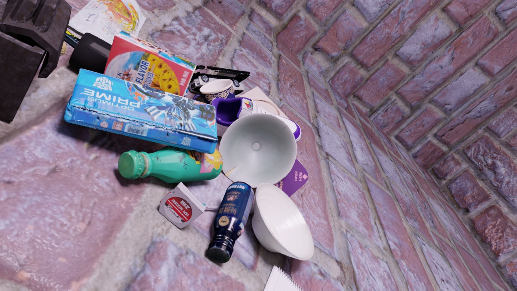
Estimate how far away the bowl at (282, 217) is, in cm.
75.2
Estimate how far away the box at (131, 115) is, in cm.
63.3
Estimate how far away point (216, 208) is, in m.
0.73
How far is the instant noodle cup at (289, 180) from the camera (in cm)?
91.7
